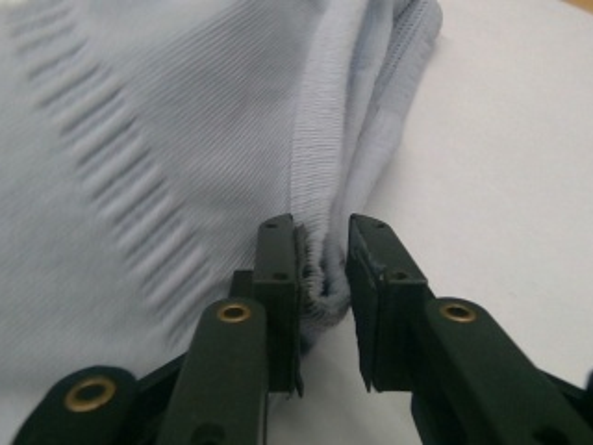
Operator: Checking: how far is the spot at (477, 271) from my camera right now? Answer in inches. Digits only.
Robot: 5.8
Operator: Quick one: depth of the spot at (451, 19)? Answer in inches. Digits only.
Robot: 10.1
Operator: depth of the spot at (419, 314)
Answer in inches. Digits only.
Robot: 2.8
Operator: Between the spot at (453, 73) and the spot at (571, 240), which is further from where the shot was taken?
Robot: spot at (453, 73)
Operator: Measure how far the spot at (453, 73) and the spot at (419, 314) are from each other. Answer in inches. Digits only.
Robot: 7.5
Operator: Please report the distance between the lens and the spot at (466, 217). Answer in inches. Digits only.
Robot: 6.4
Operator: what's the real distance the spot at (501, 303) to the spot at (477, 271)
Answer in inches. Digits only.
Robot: 0.5
